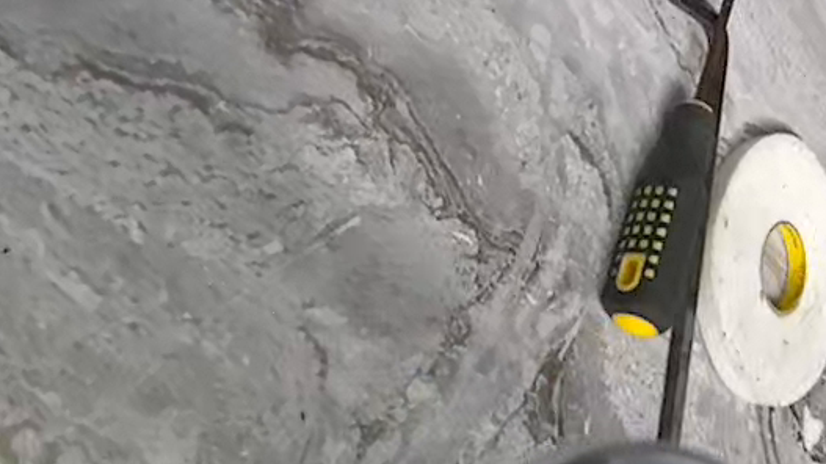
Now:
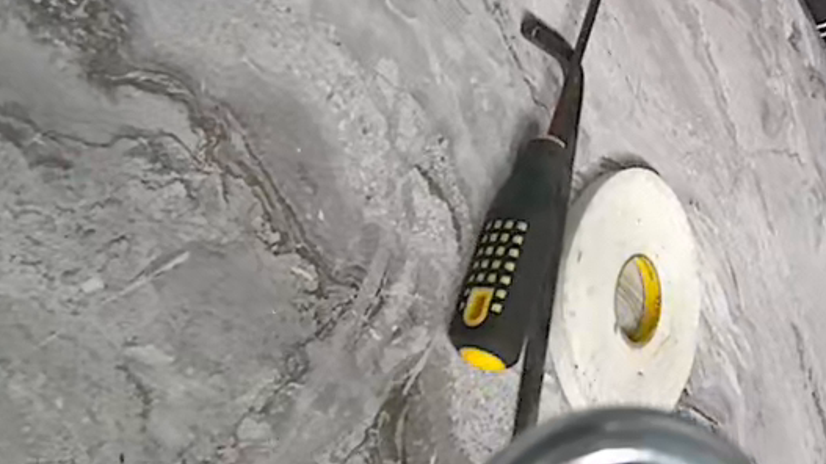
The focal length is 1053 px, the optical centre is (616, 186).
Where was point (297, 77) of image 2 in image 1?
[455, 44]
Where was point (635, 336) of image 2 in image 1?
[780, 304]
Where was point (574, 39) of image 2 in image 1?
[718, 3]
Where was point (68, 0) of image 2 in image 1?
out of view
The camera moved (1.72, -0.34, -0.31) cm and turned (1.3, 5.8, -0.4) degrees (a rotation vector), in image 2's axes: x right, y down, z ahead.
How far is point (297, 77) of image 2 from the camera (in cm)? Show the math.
Same point in image 1: (455, 44)
Lens distortion: small, but non-square pixels can throw off triangulation
Depth ≈ 35.3 cm
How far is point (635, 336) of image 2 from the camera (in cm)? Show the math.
Same point in image 1: (780, 304)
Lens distortion: small, but non-square pixels can throw off triangulation
Depth ≈ 50.9 cm
